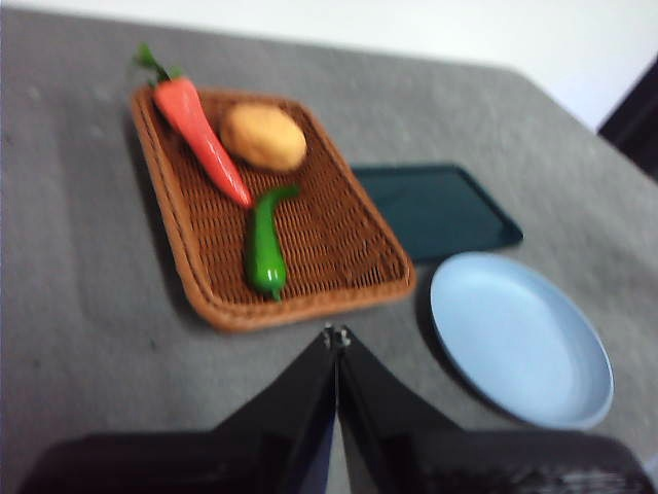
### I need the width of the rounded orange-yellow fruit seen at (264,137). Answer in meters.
approx. 0.091 m

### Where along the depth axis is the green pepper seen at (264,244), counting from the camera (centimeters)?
approx. 39.6 cm

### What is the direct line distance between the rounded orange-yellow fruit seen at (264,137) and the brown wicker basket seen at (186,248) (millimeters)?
approx. 172 mm

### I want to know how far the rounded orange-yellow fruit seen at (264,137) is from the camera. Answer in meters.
approx. 0.464 m

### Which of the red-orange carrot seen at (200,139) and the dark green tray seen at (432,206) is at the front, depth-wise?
the red-orange carrot

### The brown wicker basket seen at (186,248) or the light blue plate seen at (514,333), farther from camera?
the light blue plate

